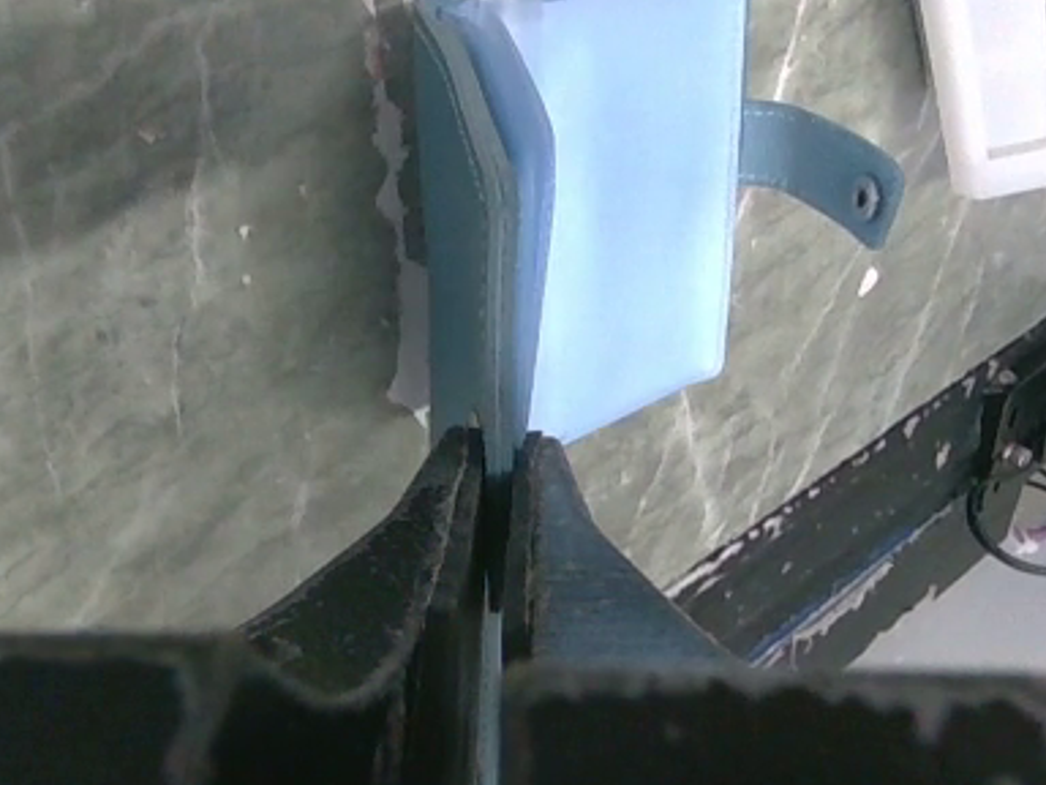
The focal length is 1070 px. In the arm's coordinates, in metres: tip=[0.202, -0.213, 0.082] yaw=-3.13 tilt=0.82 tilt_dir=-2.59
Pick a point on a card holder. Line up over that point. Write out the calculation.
Card holder: at (589, 129)
Where the gripper would land: (285, 284)
Offset right in the image ≈ 0.051 m
Offset up in the image ≈ 0.025 m
Image right, in the arm's axes = (cos(yaw), sin(yaw)) = (cos(-3.13), sin(-3.13)) = (-1.000, -0.012)
Image up, in the arm's axes = (-sin(yaw), cos(yaw)) = (0.012, -1.000)
Move = offset right × image right + offset up × image up = 0.051 × (-1.000, -0.012) + 0.025 × (0.012, -1.000) = (-0.051, -0.026) m
Target = tip + move = (0.202, -0.213) + (-0.051, -0.026) = (0.151, -0.239) m
Length of the move = √((-0.051)² + (-0.026)²) = 0.057 m
Lined up already (within 0.02 m)? 0.057 ≥ 0.02, so no
